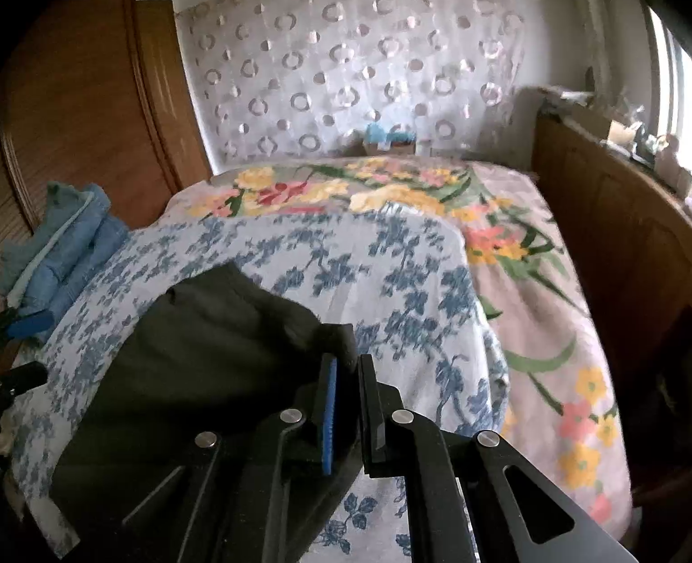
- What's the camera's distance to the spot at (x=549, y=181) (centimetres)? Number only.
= 129.7
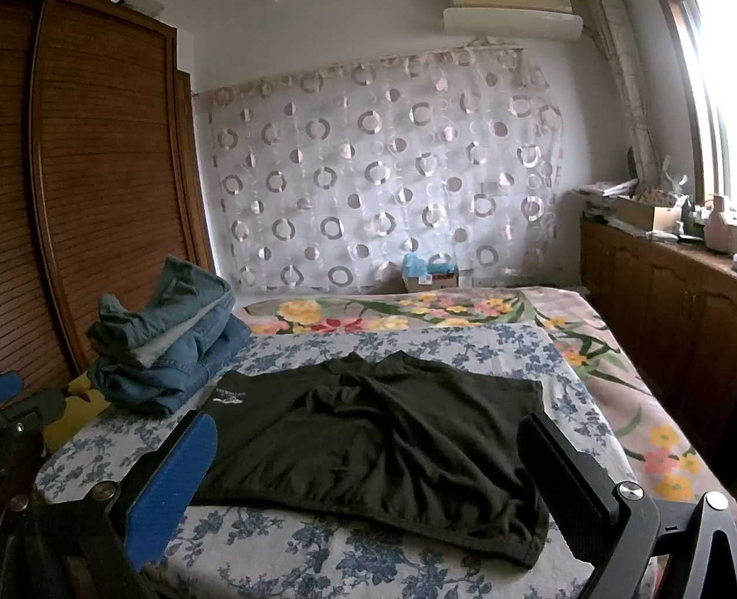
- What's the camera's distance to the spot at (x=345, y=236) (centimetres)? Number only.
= 219.5
